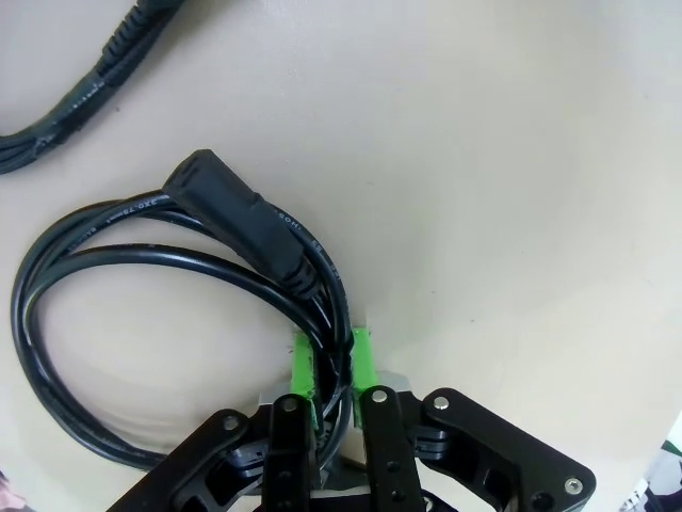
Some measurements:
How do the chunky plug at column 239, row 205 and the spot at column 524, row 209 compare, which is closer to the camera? The chunky plug at column 239, row 205.
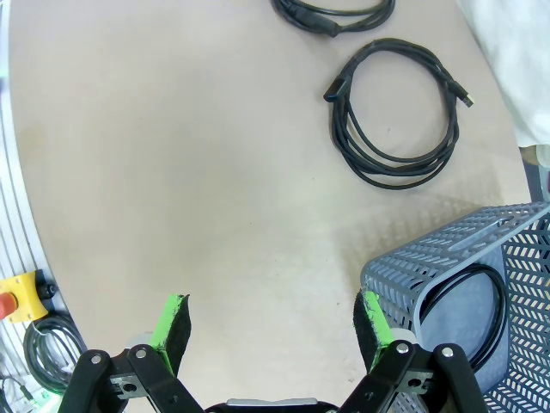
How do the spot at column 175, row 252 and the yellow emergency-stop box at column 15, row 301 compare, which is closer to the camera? The spot at column 175, row 252.
